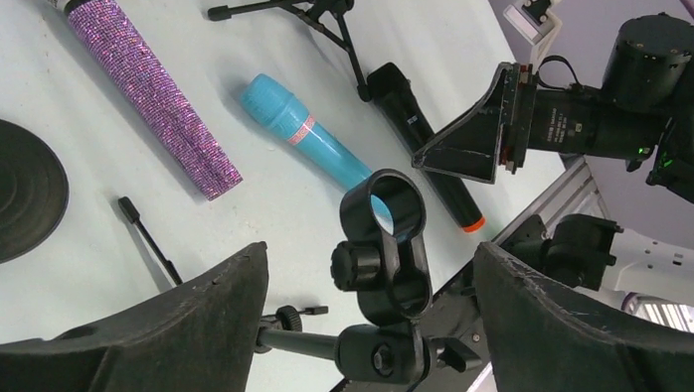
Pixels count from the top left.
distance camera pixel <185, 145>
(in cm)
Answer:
37.8
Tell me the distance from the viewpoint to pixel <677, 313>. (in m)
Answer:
0.835
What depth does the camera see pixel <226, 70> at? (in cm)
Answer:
44.4
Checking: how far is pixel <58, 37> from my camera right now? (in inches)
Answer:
14.6
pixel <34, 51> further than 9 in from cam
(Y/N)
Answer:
Y
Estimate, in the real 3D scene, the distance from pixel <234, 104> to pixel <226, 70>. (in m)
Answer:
0.036
